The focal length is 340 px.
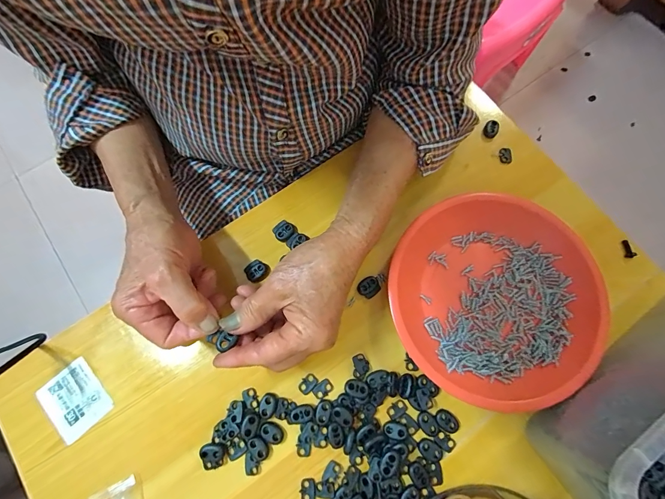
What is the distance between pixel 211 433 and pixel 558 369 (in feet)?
1.024

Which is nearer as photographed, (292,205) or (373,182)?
(373,182)

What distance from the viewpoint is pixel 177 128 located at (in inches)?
13.18

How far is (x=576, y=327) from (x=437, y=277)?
130 millimetres

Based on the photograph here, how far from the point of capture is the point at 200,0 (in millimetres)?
169

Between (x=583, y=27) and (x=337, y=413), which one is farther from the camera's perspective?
(x=583, y=27)

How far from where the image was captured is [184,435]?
0.991 feet

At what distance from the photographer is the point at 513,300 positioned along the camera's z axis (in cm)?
32.7

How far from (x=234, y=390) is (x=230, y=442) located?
43 mm

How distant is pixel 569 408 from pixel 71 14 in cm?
43.8

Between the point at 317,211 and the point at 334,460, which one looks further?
the point at 317,211

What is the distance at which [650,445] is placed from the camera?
17.3 cm

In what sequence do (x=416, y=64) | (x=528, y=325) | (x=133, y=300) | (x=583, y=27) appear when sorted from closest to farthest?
(x=133, y=300)
(x=416, y=64)
(x=528, y=325)
(x=583, y=27)

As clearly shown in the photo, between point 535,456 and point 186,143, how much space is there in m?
0.439

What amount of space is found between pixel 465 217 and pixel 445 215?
0.070ft

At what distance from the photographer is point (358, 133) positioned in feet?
1.271

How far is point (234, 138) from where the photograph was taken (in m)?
0.318

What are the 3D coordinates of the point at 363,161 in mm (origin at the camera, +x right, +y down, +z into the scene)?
(29, -81, 311)

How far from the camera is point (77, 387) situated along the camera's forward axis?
1.030 ft

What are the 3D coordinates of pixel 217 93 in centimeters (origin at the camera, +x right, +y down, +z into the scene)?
(-10.0, -13.6, 29.5)

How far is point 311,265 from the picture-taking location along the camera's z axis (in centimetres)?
24.7

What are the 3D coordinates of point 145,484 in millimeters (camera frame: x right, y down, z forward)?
(-161, 203, 292)

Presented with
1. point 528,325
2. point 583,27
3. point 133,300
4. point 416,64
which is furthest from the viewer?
point 583,27
